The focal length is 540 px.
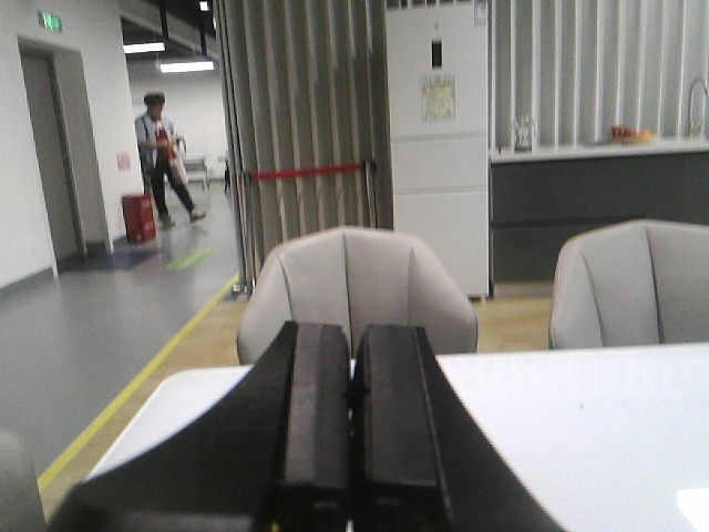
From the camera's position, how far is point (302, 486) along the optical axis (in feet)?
0.233

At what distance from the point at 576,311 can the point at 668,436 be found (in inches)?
15.25

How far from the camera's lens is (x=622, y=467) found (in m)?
0.610

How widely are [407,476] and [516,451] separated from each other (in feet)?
2.118

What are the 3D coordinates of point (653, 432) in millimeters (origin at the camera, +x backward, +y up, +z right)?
(-670, -234, 364)

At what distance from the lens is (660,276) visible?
1092mm

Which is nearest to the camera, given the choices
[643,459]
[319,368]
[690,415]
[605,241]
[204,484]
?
[204,484]

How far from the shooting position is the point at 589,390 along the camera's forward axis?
2.560 feet

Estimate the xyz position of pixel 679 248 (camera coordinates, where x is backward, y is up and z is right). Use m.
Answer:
(-1.085, -0.015, 0.642)

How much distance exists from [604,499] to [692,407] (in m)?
0.254

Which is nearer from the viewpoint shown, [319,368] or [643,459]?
[319,368]

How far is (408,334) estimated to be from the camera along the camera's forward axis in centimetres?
11.1

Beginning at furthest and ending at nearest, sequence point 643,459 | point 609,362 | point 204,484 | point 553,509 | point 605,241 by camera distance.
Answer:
point 605,241 → point 609,362 → point 643,459 → point 553,509 → point 204,484

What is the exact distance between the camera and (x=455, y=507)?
68mm

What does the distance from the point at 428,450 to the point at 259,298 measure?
1.072m

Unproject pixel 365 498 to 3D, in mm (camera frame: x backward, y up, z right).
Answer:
(-74, -35, 1)

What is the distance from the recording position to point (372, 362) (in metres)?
0.100

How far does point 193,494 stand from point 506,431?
0.695 metres

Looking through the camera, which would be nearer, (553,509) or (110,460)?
(553,509)

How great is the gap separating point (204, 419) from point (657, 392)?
0.833 metres

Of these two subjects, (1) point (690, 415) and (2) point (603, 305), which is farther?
(2) point (603, 305)

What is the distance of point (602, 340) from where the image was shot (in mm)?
1058

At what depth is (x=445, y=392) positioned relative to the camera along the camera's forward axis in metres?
0.092
